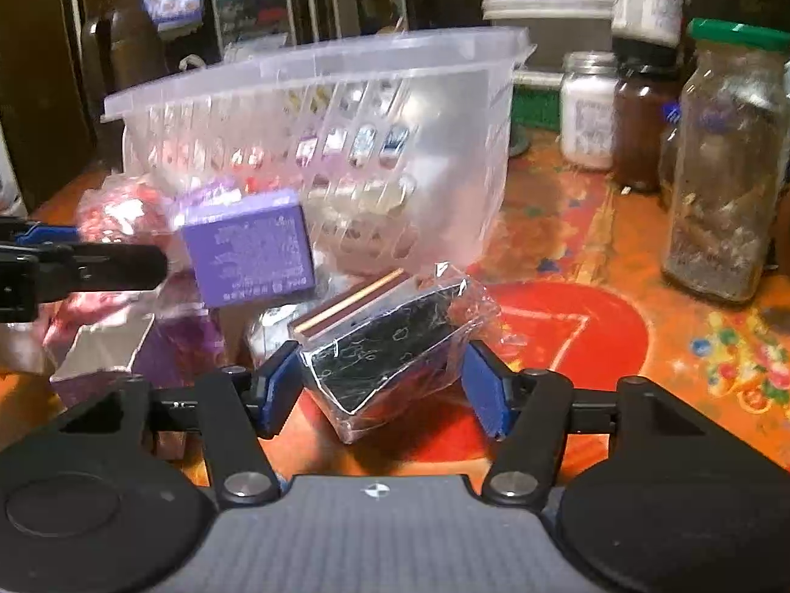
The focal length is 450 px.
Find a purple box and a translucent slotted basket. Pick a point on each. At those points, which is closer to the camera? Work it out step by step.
Purple box: at (248, 249), depth ≈ 17.9 cm
Translucent slotted basket: at (387, 133), depth ≈ 21.4 cm
Compare the depths: 17.9 < 21.4
Answer: purple box
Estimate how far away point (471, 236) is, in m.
0.249
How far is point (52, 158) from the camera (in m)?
1.023
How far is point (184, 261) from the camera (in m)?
0.179
